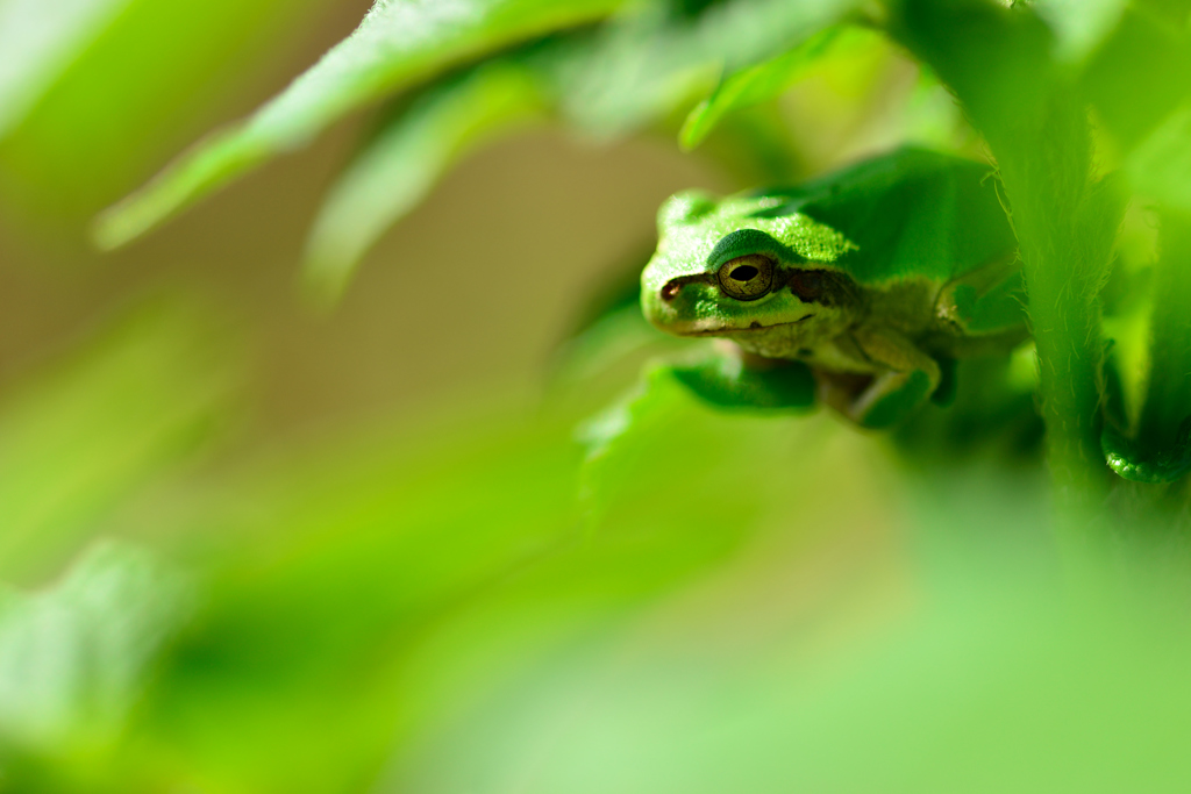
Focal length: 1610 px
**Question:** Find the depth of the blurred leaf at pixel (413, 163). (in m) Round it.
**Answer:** ~0.12m

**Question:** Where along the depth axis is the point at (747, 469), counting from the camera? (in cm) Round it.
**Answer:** ~13cm

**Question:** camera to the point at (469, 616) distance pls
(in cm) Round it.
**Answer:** ~11cm

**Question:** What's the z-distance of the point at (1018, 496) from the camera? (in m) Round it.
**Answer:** ~0.10m

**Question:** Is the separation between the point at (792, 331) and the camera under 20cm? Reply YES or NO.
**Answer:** YES

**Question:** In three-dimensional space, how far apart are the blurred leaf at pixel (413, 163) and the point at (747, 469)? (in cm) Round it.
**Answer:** ~4cm

